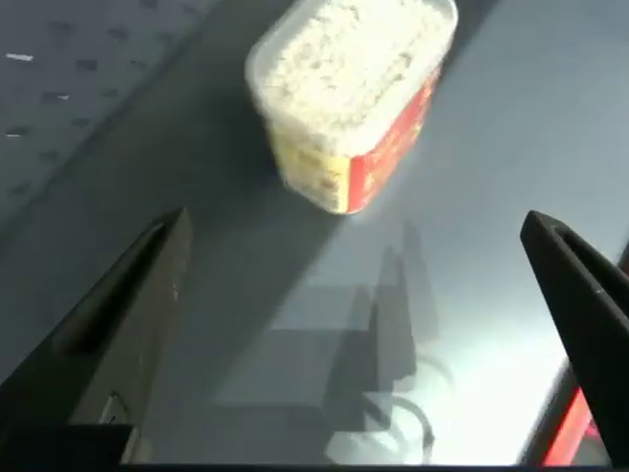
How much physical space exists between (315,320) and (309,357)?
21mm

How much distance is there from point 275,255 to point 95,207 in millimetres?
119

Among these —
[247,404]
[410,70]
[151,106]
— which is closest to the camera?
[410,70]

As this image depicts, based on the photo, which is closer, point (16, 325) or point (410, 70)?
point (410, 70)

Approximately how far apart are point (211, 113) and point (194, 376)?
6.59 inches

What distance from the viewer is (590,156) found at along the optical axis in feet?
0.892

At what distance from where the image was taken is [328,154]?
0.185 metres

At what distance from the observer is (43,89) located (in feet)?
0.822

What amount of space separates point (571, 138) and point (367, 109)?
17.0 centimetres

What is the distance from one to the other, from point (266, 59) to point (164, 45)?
14.6 centimetres

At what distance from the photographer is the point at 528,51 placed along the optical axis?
29.4cm

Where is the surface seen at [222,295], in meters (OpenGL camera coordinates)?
(-0.053, -0.035, -0.258)

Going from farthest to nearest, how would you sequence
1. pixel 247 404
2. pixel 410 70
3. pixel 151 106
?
1. pixel 151 106
2. pixel 247 404
3. pixel 410 70

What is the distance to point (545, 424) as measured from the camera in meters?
0.225

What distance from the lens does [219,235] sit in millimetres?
270

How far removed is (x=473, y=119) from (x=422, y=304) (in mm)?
126

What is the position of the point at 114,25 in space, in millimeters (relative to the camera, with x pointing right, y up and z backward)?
(-118, 124, -266)

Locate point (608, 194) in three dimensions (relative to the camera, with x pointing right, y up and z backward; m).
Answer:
(0.181, 0.025, -0.264)

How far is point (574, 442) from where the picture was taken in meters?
0.216

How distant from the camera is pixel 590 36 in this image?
0.296 metres

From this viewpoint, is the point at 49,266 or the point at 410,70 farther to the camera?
the point at 49,266

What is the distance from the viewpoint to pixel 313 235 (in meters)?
0.266

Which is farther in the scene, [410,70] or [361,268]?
[361,268]
